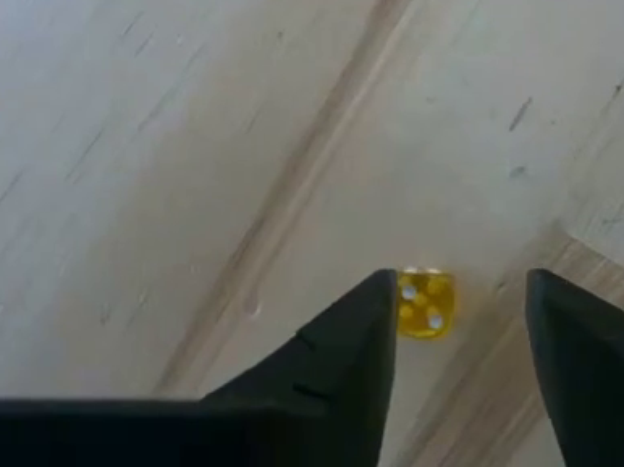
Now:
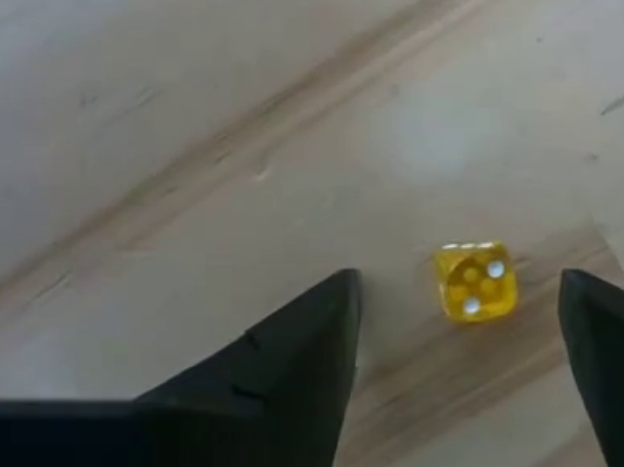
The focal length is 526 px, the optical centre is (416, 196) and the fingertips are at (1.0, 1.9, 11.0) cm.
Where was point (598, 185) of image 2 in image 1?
[537, 190]
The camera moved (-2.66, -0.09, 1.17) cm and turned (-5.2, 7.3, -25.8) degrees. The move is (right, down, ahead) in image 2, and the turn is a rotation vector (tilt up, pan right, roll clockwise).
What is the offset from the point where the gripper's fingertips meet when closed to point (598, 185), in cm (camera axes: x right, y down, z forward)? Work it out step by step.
Same point in image 1: (537, 190)
Lens distortion: small
With the camera's turn undone = (537, 190) rotated by (5.2, -7.3, 25.8) degrees = (472, 182)
Shift in x = 472 - 598 = -126 px
Pixels from centre = 472 - 416 = 56 px
Depth = (focal length * move right - pixels from centre * move ahead) / shift = (526 * (-2.66) - 56 * 1.17) / (-126) = (-1399.16 - 65.52) / (-126) = -1464.68 / (-126) = 11.6 cm
Right of the camera = (x - centre x) * depth / focal length = (598 - 416) * 11.6 / 526 = 4.0 cm
Down from the camera = (y - centre y) * depth / focal length = (185 - 196) * 11.6 / 526 = -0.2 cm
From the fingertips = (right, down, depth) - fingertips = (4.0, -0.2, 11.6) - (1.0, 1.9, 11.0) = (3.0, -2.1, 0.6) cm
Between the fingers? maybe
